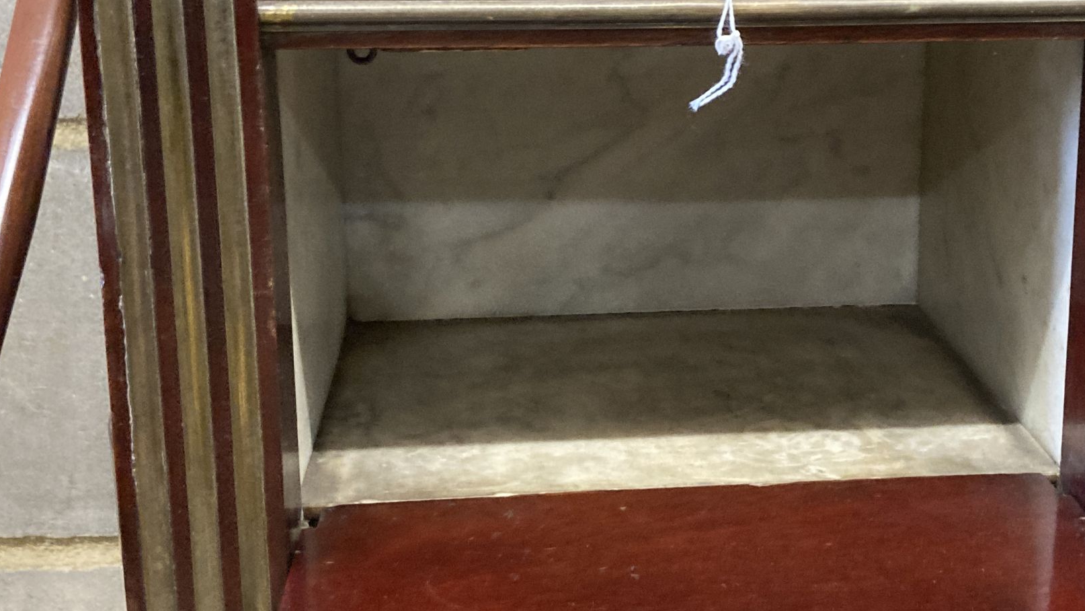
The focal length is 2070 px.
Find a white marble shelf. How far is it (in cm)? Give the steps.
Position in the image: (650, 404)
Opposite edges: (329, 410), (1031, 434)
Size in pixels = √((1031 − 329)² + (434 − 410)²) = 702 px
Physical size ≈ 26.2 cm
Distance from the camera = focal length × physical size / size in pixels = 2070 × 26.2 / 702 = 77.3 cm
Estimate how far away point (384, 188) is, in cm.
89.6
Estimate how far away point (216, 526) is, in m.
0.612
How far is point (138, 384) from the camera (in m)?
0.598
